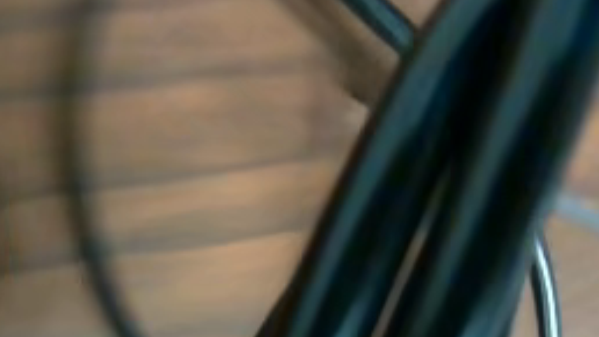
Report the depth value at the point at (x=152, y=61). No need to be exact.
14 centimeters
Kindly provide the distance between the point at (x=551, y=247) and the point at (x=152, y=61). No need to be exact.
12 centimeters
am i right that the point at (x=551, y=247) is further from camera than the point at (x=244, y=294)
yep
